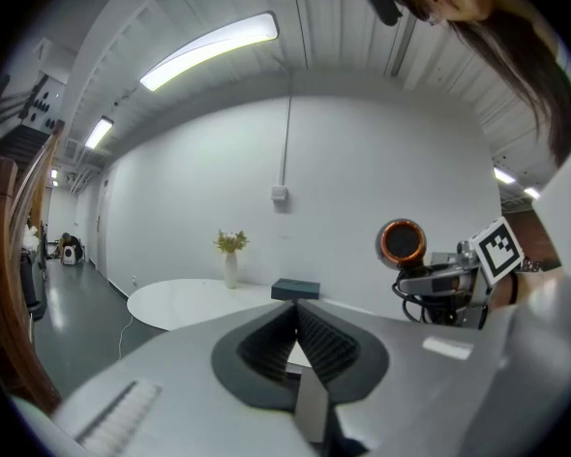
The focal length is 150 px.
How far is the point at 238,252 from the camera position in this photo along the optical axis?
36.47 inches

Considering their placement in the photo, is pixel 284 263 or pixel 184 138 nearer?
pixel 284 263

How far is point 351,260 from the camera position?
30.31 inches

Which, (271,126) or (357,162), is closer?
(357,162)

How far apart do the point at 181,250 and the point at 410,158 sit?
1.81 meters

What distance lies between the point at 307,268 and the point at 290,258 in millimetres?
112

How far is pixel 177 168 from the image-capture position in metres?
1.13

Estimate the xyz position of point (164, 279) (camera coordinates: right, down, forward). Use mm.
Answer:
(-1138, 472, 1096)

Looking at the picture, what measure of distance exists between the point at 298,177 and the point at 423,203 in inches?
31.41

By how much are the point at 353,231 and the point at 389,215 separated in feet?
0.78

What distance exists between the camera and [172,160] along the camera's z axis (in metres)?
1.16

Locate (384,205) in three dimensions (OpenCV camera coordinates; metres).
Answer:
(0.574, -0.134, 0.743)

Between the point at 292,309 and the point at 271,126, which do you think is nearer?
the point at 292,309

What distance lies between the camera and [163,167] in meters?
1.19

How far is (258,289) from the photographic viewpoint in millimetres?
805

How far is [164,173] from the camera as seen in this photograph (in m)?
1.18

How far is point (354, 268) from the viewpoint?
763 mm

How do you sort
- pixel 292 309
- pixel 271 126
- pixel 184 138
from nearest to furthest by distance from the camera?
pixel 292 309 → pixel 271 126 → pixel 184 138

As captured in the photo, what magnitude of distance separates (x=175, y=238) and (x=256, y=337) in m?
1.37

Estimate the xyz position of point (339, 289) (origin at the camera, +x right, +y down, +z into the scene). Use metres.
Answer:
(0.309, 0.355, 0.773)

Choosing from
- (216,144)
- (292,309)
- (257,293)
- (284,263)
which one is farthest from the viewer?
(216,144)

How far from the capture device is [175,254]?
1066 millimetres

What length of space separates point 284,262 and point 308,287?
211 millimetres
